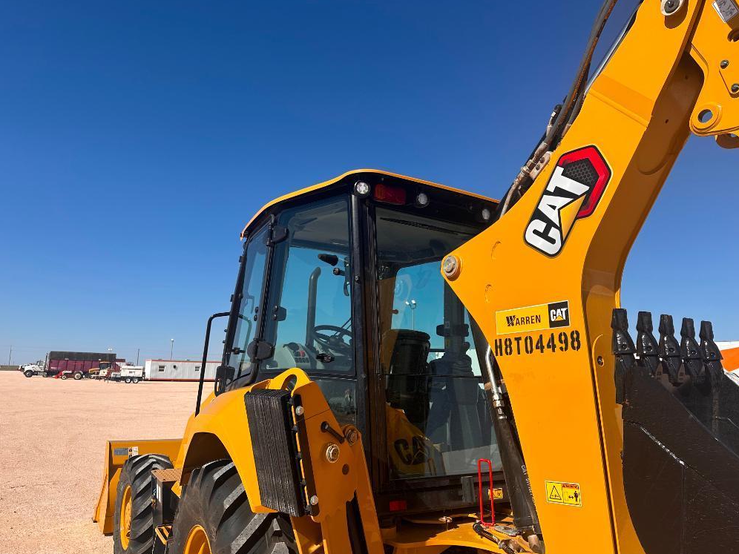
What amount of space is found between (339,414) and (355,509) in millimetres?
531

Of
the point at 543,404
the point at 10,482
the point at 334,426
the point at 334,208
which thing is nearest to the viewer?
the point at 543,404

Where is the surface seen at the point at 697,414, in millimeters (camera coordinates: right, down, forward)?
(1058, 446, 1850)

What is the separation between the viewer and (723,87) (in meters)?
1.59

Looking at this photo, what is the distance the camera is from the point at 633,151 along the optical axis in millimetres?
1781

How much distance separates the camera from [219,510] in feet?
9.49

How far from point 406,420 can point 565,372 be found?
1.38 m

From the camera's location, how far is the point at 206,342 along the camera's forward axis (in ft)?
15.5

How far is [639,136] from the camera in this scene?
1770mm

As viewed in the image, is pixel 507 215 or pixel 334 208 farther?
pixel 334 208

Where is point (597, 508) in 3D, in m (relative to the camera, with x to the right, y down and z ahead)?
(0.71, 0.72, 1.78)

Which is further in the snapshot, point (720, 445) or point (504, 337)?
point (504, 337)

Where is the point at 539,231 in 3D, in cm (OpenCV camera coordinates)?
(59, -16, 201)

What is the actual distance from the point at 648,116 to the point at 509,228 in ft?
1.93

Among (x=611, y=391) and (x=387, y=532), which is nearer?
(x=611, y=391)

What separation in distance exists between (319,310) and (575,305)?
5.57ft

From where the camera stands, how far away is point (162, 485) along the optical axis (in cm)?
433

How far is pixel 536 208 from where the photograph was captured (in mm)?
2036

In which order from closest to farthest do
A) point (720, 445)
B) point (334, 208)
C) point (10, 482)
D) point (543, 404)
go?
point (720, 445) → point (543, 404) → point (334, 208) → point (10, 482)

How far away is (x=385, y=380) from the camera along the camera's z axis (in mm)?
3000

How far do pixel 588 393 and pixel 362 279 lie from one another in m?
1.45

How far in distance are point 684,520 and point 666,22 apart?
1.47 meters

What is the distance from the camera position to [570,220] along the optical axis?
1.92 m
